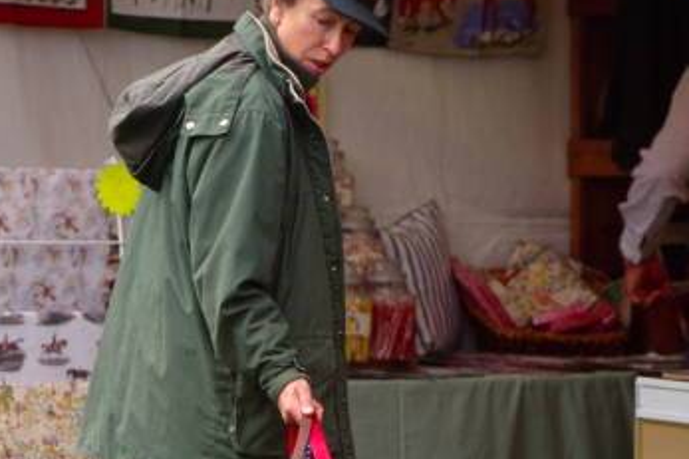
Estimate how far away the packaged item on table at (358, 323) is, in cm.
1190.6
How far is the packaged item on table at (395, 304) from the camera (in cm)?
1202.3
